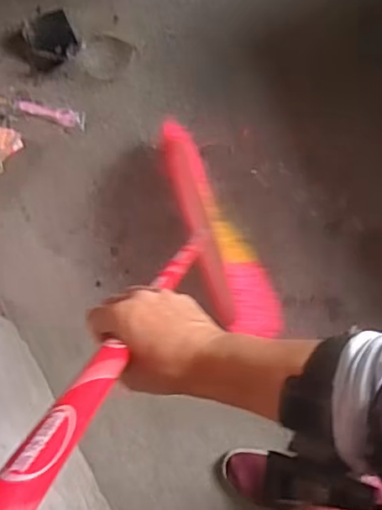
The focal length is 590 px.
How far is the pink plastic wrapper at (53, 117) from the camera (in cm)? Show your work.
Edges: (13, 103), (84, 125)
Real span ≈ 13.7 cm
Span in the image = √((84 − 13)² + (125 − 103)²) = 74 px
Distance from the camera = focal length × real span ÷ span in the image = 590 × 13.7 ÷ 74 = 109.2 cm
